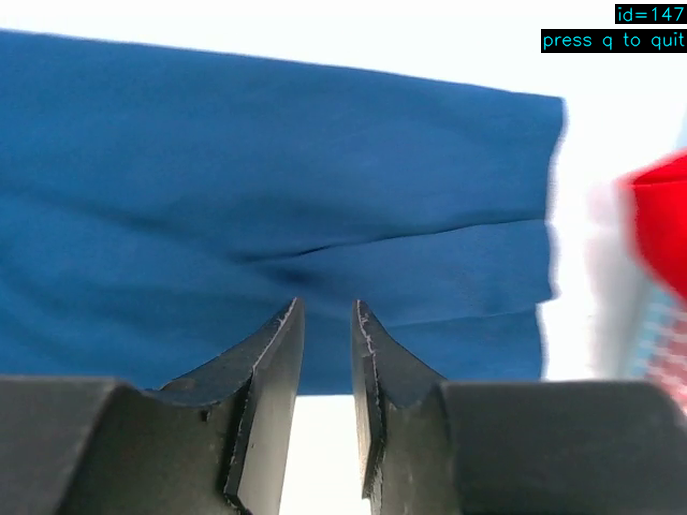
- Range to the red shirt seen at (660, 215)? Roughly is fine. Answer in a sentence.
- Looking through the camera, the red shirt seen at (660, 215) is about 17 centimetres away.
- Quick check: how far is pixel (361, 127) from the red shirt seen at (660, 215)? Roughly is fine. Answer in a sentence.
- Measured in 3D, the distance from pixel (361, 127) to the red shirt seen at (660, 215) is 14 centimetres.
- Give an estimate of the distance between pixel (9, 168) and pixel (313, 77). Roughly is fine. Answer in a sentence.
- The distance from pixel (9, 168) to pixel (313, 77) is 15 centimetres.
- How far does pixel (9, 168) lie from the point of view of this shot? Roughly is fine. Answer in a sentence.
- Pixel (9, 168) appears at a camera distance of 20 centimetres.
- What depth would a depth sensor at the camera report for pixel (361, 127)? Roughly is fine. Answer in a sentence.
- The distance between the lens and pixel (361, 127) is 22 centimetres.
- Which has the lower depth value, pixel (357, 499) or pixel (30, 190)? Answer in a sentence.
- Of pixel (357, 499) and pixel (30, 190), the shallower in depth is pixel (30, 190).
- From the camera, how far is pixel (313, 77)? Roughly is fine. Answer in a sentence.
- Pixel (313, 77) appears at a camera distance of 21 centimetres.
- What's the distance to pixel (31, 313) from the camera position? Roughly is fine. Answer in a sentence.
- Pixel (31, 313) lies at roughly 21 centimetres from the camera.
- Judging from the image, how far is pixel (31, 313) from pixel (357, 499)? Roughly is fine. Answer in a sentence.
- A straight line from pixel (31, 313) to pixel (357, 499) would be 20 centimetres long.
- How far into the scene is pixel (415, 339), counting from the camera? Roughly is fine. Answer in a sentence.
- In camera coordinates, pixel (415, 339) has a depth of 23 centimetres.
